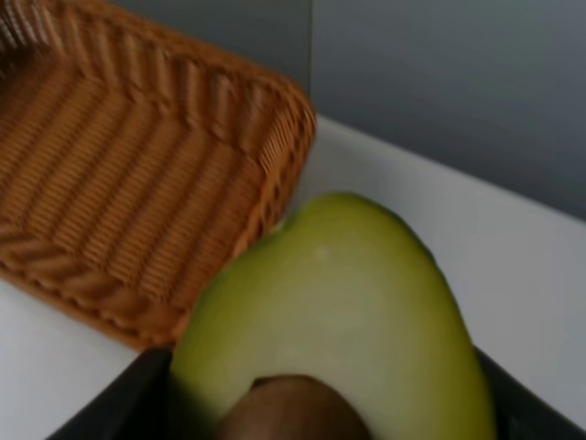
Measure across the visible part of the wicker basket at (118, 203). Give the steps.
Real span ≈ 20.1 cm
Opposite edges: (57, 306), (173, 32)
Span in the image = √((173 − 57)² + (306 − 32)²) = 298 px
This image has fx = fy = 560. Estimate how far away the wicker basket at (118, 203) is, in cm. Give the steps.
Depth = focal length × real span / span in the image = 560 × 20.1 / 298 = 37.8 cm
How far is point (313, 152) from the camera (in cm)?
43.7
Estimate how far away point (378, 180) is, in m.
0.43
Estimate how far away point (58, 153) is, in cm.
43.0
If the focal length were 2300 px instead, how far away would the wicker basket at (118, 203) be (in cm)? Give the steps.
Depth = focal length × real span / span in the image = 2300 × 20.1 / 298 = 155.1 cm
